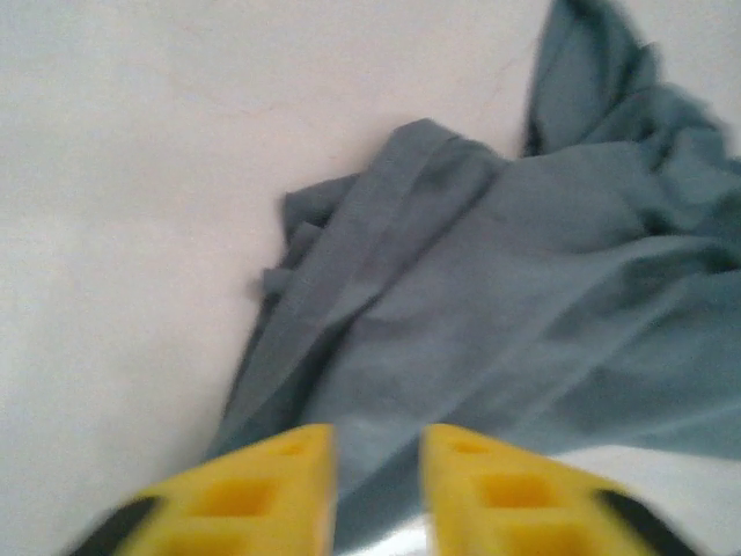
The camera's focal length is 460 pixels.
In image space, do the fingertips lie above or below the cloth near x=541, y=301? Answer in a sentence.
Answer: In the picture, the fingertips are below the cloth near x=541, y=301.
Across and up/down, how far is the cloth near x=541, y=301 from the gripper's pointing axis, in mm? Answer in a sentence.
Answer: It's 83 millimetres right and 38 millimetres down in the gripper's frame.
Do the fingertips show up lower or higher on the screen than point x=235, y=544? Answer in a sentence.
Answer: The fingertips are higher in the photo.
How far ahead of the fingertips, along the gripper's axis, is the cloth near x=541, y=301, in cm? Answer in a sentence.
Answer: Depth-wise, along the approach, the cloth near x=541, y=301 lies in front of the fingers by 13.2 centimetres.
